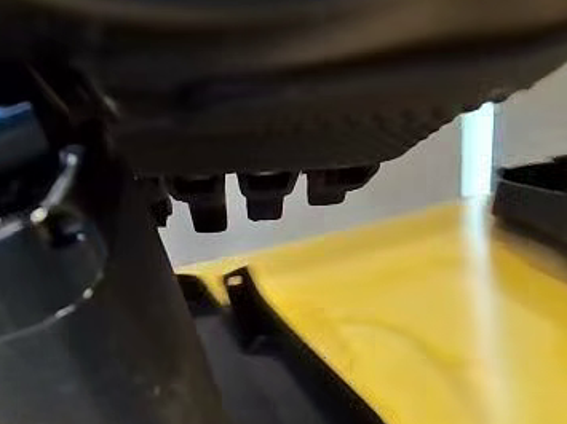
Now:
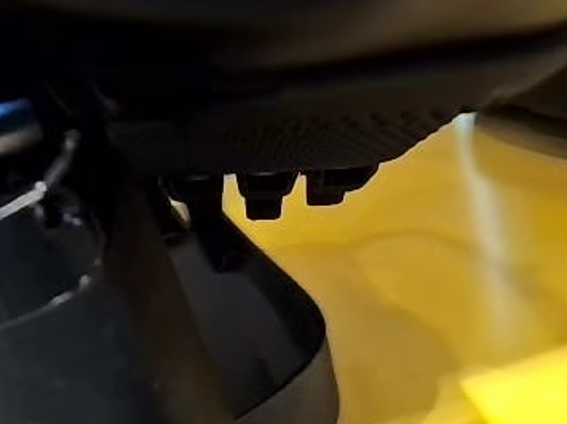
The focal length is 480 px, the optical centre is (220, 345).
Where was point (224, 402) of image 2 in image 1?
on the gripper
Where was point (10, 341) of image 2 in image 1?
on the gripper
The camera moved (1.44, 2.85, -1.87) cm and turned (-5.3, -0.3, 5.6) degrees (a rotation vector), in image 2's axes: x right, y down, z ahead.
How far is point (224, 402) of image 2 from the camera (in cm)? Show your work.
Match in image 1: it moves with the camera, so can't triangulate
Depth ≈ 7.6 cm
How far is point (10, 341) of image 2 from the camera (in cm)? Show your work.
Match in image 1: it moves with the camera, so can't triangulate
Depth ≈ 5.5 cm
